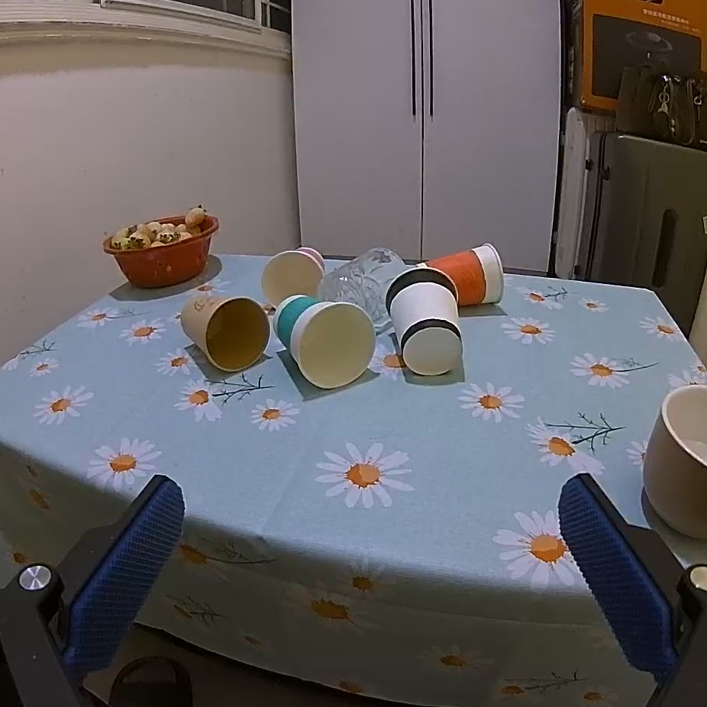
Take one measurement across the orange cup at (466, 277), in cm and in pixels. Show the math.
Physical size ≈ 6.4 cm
Opposite edges: (459, 252), (475, 304)
Apparent size = √((475 - 459)² + (304 - 252)²) = 54 px
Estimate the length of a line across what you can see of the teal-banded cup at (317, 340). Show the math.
Physical size ≈ 7.3 cm
Opposite edges: (292, 357), (363, 311)
Apparent size = √((363 - 292)² + (357 - 311)²) = 85 px
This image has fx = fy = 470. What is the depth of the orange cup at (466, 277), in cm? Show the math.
Distance from the camera = focal length × physical size / apparent size = 470 × 6.4 / 54 = 55.7 cm
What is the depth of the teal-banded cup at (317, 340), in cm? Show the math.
Distance from the camera = focal length × physical size / apparent size = 470 × 7.3 / 85 = 40.4 cm
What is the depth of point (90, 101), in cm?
76.9
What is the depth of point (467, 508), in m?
0.285
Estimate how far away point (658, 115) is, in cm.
95.8
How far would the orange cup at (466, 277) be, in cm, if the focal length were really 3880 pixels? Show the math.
Distance from the camera = focal length × physical size / apparent size = 3880 × 6.4 / 54 = 459.9 cm
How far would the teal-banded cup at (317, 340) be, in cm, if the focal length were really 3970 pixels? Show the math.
Distance from the camera = focal length × physical size / apparent size = 3970 × 7.3 / 85 = 341.0 cm
